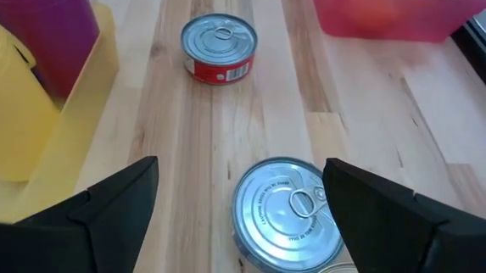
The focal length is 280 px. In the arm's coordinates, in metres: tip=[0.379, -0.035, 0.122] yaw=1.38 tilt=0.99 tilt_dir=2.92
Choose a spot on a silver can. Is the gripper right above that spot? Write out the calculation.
Silver can: pixel (287, 236)
Spot straight below the gripper: (220, 243)
Error right in the picture ≈ 0.045 m
Error up in the picture ≈ -0.001 m
Picture right, in the arm's axes = (cos(yaw), sin(yaw)) = (cos(1.38), sin(1.38)) = (0.190, 0.982)
Picture up, in the arm's axes = (-sin(yaw), cos(yaw)) = (-0.982, 0.190)
Move = error right × picture right + error up × picture up = 0.045 × (0.190, 0.982) + (-0.001) × (-0.982, 0.190) = (0.010, 0.044) m
New position = tip + move = (0.379, -0.035) + (0.010, 0.044) = (0.389, 0.009) m
Distance to move = √(0.010² + 0.044²) = 0.045 m
Lined up (within 0.02 m)? 0.045 ≥ 0.02, so no
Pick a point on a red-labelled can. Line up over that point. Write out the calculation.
Red-labelled can: pixel (219, 38)
Spot straight below the gripper: (220, 243)
Error right in the picture ≈ -0.001 m
Error up in the picture ≈ 0.208 m
Picture right, in the arm's axes = (cos(yaw), sin(yaw)) = (cos(1.38), sin(1.38)) = (0.190, 0.982)
Picture up, in the arm's axes = (-sin(yaw), cos(yaw)) = (-0.982, 0.190)
Move = error right × picture right + error up × picture up = -0.001 × (0.190, 0.982) + 0.208 × (-0.982, 0.190) = (-0.204, 0.039) m
New position = tip + move = (0.379, -0.035) + (-0.204, 0.039) = (0.175, 0.004) m
Distance to move = √((-0.204)² + 0.039²) = 0.208 m
Already lined up (within 0.02 m)? 0.208 ≥ 0.02, so no
